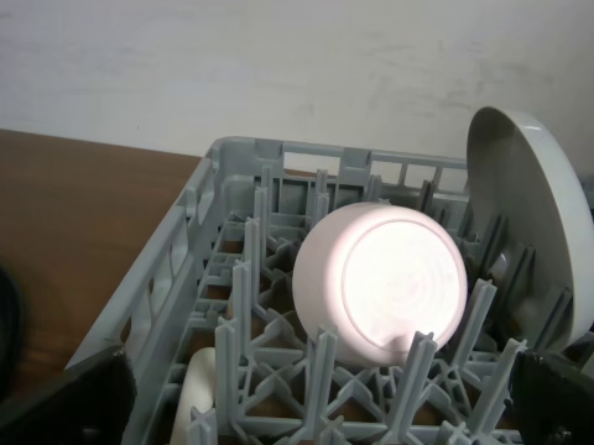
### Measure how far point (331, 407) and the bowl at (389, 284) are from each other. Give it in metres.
0.088 metres

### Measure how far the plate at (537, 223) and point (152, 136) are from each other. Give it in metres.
0.560 metres

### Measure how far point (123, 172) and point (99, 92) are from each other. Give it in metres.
0.145 metres

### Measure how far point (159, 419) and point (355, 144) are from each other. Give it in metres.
0.456 metres

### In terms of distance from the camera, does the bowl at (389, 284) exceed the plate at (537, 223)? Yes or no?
No

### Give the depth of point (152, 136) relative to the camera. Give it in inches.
25.5 inches

